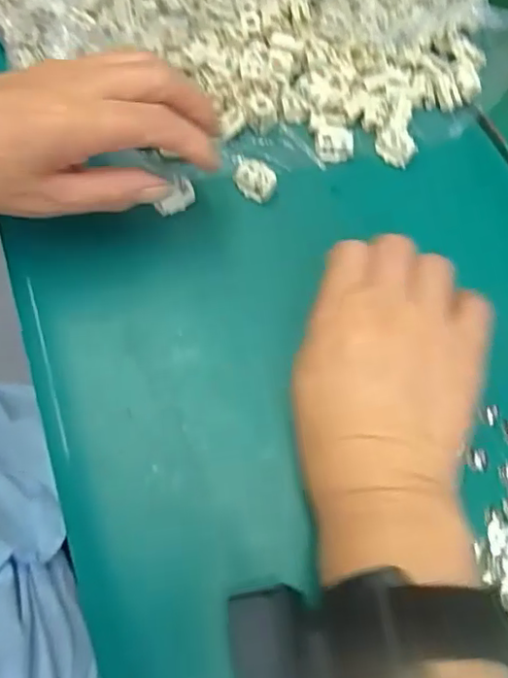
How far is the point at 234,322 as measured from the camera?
319mm

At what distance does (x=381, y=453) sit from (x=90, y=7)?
0.301 m

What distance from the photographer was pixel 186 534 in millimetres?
281

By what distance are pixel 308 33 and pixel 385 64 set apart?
0.187 feet

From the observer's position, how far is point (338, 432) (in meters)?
0.248

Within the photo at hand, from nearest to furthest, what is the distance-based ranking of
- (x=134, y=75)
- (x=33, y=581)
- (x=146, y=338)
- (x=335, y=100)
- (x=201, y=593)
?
1. (x=134, y=75)
2. (x=201, y=593)
3. (x=146, y=338)
4. (x=335, y=100)
5. (x=33, y=581)

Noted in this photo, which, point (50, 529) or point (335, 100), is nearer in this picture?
point (335, 100)

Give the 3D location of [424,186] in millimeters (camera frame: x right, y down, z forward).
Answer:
(105, -96, 344)

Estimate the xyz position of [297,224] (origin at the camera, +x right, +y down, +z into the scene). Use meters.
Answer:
(0.026, -0.070, 0.337)

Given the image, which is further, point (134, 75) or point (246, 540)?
point (246, 540)

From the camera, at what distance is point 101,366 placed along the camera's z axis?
30.1 cm

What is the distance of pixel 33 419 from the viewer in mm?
458

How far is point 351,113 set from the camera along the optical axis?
13.57 inches

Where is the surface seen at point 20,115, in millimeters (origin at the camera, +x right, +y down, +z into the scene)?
(-99, -96, 233)

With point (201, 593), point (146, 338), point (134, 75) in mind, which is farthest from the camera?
point (146, 338)

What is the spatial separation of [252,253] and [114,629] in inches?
7.34

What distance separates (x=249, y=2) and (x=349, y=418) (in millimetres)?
279

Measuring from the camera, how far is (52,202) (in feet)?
0.837

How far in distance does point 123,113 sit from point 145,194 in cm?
4.3

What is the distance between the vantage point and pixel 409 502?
233mm

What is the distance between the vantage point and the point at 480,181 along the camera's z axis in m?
0.343

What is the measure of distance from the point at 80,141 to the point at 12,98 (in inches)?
1.36

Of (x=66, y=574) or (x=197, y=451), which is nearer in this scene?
(x=197, y=451)
